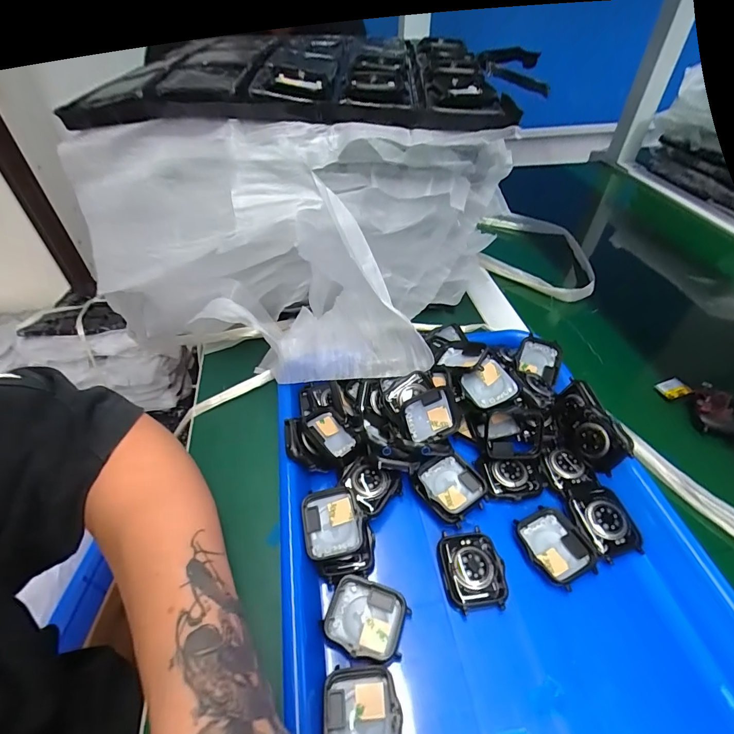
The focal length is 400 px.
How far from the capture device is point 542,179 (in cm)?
87.6

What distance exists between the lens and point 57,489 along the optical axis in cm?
23.2

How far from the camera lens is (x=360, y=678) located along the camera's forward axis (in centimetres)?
22.1

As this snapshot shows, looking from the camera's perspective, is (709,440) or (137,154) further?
(709,440)

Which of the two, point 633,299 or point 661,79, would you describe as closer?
point 661,79

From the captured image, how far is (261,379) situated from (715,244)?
0.74 meters

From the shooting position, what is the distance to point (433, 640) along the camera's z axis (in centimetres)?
23.6

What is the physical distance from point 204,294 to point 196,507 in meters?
0.20

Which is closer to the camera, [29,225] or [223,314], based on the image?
[223,314]

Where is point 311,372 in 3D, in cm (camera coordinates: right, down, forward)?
(-4.4, 0.4, 31.9)

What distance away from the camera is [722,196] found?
24.64 inches

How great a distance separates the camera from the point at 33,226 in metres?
1.05

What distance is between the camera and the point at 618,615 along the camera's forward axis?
24.1cm

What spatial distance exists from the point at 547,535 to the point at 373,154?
29.7 cm

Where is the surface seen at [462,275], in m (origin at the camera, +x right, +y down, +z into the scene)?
(0.096, -0.093, 0.407)

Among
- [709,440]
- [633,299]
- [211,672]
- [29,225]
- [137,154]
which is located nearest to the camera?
[211,672]

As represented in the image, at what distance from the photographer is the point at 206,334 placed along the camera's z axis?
0.41m

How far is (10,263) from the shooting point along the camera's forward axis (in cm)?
106.7

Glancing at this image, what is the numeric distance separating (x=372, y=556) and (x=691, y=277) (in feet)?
2.44

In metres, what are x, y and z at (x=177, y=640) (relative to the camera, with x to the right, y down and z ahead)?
(-0.077, 0.111, 0.164)

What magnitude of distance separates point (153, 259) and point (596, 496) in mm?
378

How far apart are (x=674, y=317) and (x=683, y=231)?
3.050 ft

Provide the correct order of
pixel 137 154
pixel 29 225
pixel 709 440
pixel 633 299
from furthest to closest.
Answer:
pixel 633 299
pixel 29 225
pixel 709 440
pixel 137 154
